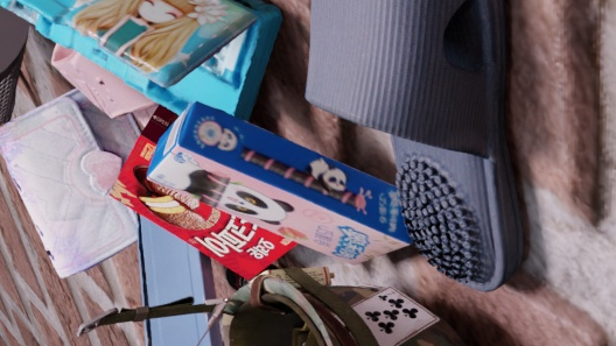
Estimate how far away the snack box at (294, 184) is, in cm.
66.1
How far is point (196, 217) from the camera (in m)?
0.78
